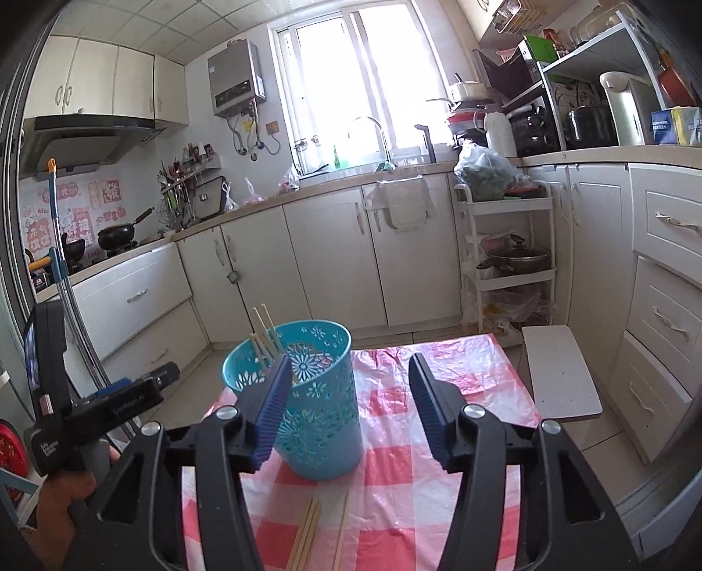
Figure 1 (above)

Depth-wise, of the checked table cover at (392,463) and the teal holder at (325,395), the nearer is the teal holder.
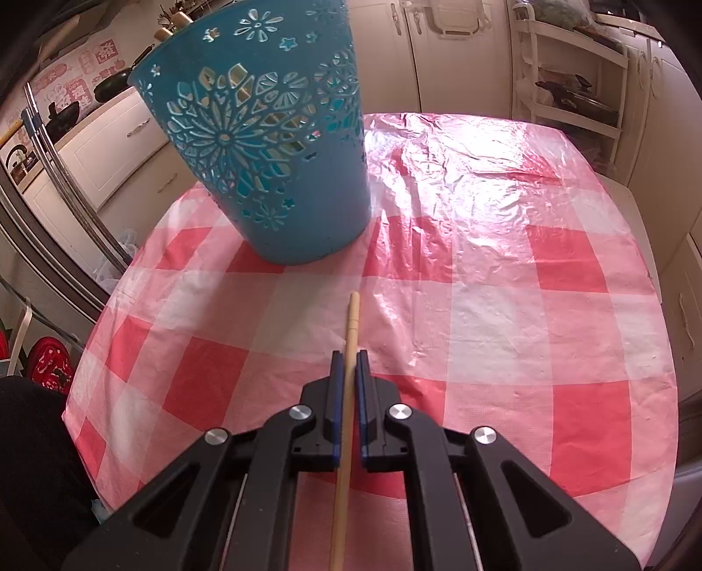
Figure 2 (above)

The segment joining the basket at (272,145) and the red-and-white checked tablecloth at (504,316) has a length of 14.3 centimetres.
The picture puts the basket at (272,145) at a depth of 10.6 centimetres.
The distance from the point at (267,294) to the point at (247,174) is 8.0 centimetres.
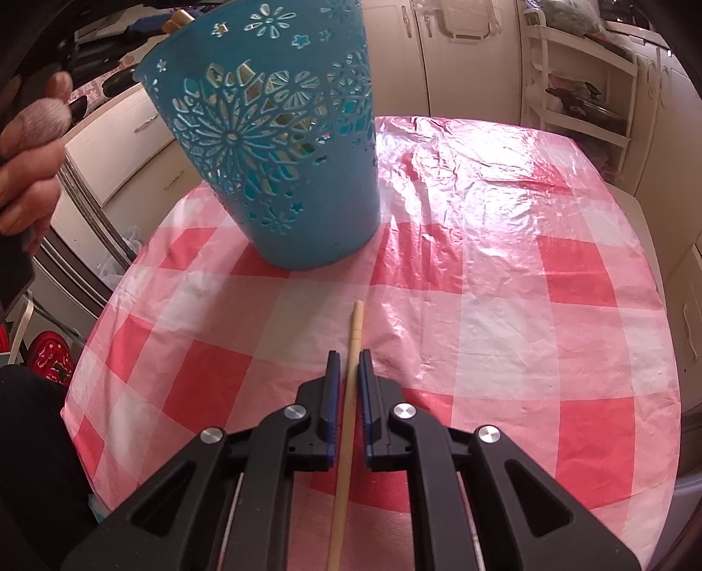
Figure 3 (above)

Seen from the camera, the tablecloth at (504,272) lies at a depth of 14.1 centimetres.
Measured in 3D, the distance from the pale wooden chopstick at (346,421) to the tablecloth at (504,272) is 12.0 centimetres.
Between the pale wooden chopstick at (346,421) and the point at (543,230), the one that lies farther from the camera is the point at (543,230).
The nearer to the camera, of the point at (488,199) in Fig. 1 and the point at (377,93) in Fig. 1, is the point at (488,199) in Fig. 1.
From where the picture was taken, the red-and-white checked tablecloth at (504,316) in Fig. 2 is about 12.5 centimetres away.
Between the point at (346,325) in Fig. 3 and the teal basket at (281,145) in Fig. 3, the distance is 9.6 centimetres.
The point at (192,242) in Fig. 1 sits 128.3 centimetres from the camera.
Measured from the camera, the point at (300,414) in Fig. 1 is 20.9 centimetres away.
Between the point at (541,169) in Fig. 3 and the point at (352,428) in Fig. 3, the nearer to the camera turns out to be the point at (352,428) in Fig. 3.
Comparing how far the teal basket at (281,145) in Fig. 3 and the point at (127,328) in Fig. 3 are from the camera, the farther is the point at (127,328) in Fig. 3.
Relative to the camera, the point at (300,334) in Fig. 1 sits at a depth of 31.4 centimetres.
